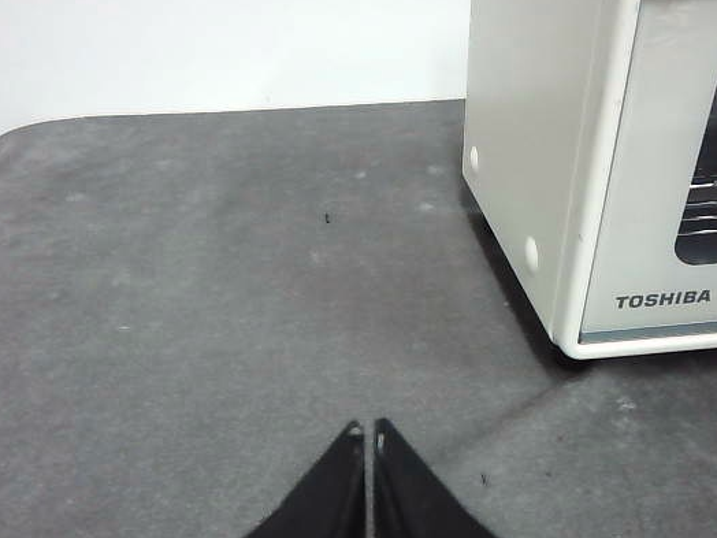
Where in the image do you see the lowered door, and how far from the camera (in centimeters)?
no lowered door visible
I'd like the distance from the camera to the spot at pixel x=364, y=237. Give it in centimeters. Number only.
44
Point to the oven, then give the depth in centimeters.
x=538, y=140, 28 cm
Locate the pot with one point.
pot not visible
